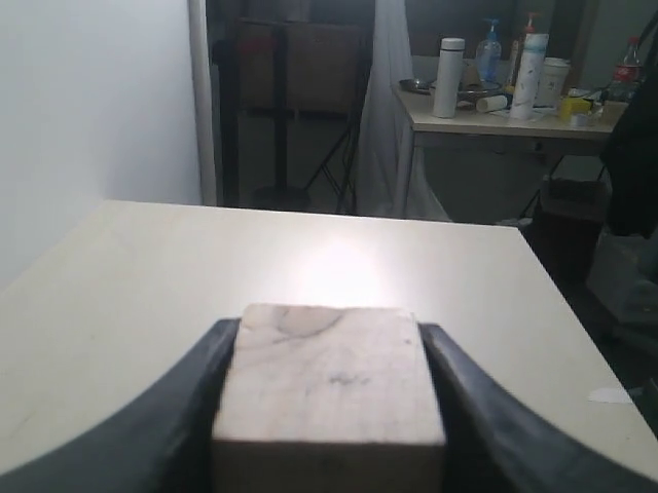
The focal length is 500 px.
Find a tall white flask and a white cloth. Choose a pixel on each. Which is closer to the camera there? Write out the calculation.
Tall white flask: pixel (450, 61), depth ≈ 150.2 cm
White cloth: pixel (382, 120), depth ≈ 224.4 cm
Comparison: 150.2 < 224.4
Answer: tall white flask
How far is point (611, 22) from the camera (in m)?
2.971
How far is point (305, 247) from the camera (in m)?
0.753
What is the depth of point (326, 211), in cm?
260.4
